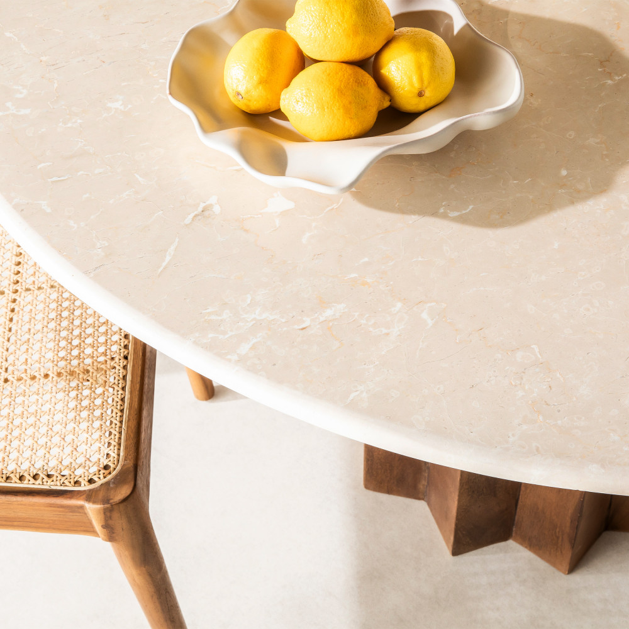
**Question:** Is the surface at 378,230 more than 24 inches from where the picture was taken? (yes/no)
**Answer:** yes

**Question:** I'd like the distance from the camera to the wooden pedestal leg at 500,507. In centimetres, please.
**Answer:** Around 119.3 centimetres.

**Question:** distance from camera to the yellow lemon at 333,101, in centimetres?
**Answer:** It's roughly 82.4 centimetres from the lens.

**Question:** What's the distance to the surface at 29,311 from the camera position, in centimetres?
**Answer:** I'd say 103.1 centimetres.

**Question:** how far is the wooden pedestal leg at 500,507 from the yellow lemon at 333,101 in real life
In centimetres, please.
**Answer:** Around 59.5 centimetres.

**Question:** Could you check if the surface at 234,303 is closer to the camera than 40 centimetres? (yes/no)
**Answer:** no

